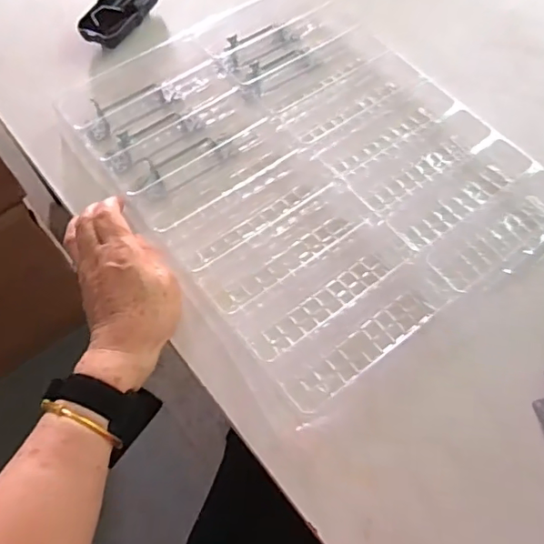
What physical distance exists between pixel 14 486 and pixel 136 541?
0.811 meters

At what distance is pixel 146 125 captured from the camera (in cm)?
56.9

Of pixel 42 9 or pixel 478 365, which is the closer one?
pixel 478 365

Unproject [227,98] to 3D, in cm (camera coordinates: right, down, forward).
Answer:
(-4.7, -18.6, 57.2)

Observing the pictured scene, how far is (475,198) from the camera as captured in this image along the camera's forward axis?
505mm

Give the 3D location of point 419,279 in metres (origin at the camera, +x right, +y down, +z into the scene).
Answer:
(0.135, 0.007, 0.473)

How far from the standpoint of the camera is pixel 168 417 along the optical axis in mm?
1157

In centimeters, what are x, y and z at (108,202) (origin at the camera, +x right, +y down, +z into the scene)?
(-14.6, -6.3, 48.7)

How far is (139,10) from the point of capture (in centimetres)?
63.2

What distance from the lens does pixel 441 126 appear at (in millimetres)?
559

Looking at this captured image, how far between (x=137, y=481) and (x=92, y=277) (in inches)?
31.46

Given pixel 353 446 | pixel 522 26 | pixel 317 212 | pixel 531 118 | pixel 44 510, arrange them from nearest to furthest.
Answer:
pixel 44 510 → pixel 353 446 → pixel 317 212 → pixel 531 118 → pixel 522 26

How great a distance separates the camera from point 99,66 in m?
0.617

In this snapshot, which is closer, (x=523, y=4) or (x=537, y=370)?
(x=537, y=370)

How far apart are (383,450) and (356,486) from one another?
3.5cm

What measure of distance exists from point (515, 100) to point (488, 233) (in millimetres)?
197

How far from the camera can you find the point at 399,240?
1.624ft

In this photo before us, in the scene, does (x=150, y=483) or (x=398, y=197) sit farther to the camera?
(x=150, y=483)

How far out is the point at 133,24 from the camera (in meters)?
0.631

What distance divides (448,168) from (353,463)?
0.990 ft

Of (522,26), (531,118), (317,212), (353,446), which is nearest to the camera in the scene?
(353,446)

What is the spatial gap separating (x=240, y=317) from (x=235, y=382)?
5.6 centimetres

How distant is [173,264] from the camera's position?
0.479m
